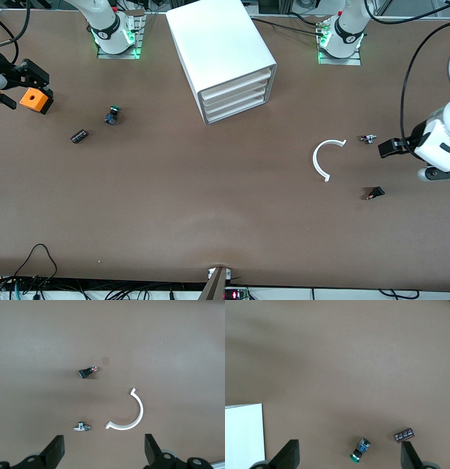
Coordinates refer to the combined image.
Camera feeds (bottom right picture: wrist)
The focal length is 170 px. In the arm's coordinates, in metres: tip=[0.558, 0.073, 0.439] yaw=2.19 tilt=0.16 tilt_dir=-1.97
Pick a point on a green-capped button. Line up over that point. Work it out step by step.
Green-capped button: at (360, 450)
Where the gripper would land: (370, 402)
Offset right in the picture ≈ -0.035 m
Offset up in the picture ≈ -0.157 m
Picture right, in the arm's axes = (cos(yaw), sin(yaw)) = (cos(2.19), sin(2.19)) = (-0.580, 0.814)
Picture up, in the arm's axes = (-sin(yaw), cos(yaw)) = (-0.814, -0.580)
Move = offset right · picture right + offset up · picture up = -0.035 · (-0.580, 0.814) + (-0.157) · (-0.814, -0.580) = (0.148, 0.063) m
Goal = tip + move = (0.558, 0.073) + (0.148, 0.063) = (0.706, 0.136) m
Distance to move = √(0.148² + 0.063²) = 0.161 m
Already lined up (within 0.02 m)? 0.161 ≥ 0.02, so no
